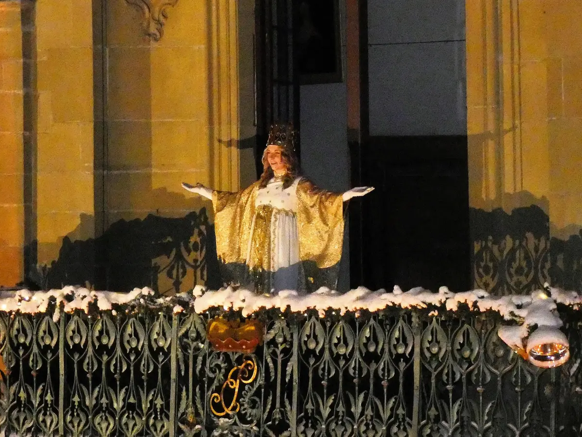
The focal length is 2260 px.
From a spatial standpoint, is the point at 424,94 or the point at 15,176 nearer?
the point at 15,176

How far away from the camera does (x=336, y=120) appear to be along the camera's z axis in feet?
84.1

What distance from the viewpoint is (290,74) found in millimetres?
22297

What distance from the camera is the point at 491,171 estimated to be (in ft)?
63.5

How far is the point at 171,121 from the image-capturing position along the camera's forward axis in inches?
809

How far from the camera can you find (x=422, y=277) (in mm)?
25057

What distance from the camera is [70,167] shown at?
20.1m

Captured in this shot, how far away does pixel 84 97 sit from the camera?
66.0 feet

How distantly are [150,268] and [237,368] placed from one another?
4.57 meters

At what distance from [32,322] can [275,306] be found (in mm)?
2283

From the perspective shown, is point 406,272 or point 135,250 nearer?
point 135,250

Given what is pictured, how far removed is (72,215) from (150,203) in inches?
30.9

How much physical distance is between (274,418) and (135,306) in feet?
4.43

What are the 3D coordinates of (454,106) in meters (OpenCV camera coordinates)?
(1.84, -1.26, 25.50)

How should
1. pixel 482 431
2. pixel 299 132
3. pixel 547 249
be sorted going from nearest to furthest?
pixel 482 431 < pixel 547 249 < pixel 299 132

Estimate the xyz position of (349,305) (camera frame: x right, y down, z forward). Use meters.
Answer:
(0.39, 0.58, 15.02)

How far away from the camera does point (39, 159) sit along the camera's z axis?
801 inches

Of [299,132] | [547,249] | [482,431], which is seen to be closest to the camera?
[482,431]

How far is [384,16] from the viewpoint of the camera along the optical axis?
2613 centimetres

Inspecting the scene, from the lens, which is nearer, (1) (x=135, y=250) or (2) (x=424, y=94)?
(1) (x=135, y=250)

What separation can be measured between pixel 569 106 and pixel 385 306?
4.26 m

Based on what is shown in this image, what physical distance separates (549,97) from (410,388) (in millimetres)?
3066

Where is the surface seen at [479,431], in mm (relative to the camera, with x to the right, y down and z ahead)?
(1216, 1369, 14563)
